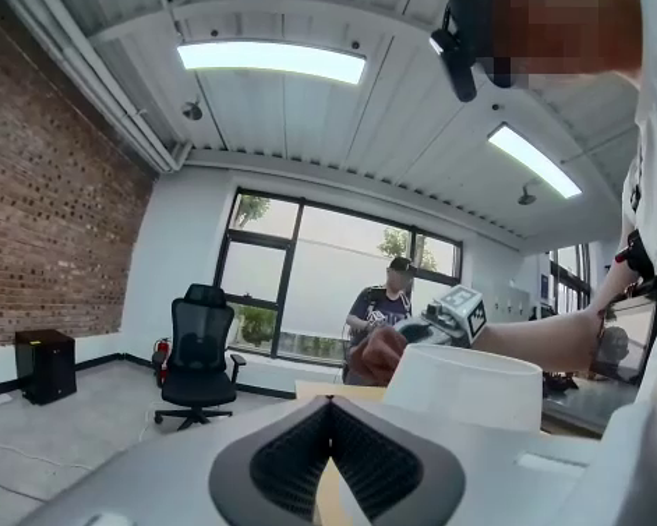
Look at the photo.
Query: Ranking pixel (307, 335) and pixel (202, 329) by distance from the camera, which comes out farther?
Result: Pixel (307, 335)
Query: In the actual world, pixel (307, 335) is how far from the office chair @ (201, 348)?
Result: 4.6 feet
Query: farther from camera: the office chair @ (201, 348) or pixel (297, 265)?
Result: Pixel (297, 265)
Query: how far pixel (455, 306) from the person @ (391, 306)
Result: 4.2 feet
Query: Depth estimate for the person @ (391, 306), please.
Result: 5.1 feet
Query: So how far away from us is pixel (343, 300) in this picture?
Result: 9.1 feet
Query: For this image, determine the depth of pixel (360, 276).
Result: 9.4 feet
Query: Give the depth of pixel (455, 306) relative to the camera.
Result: 1.0 feet
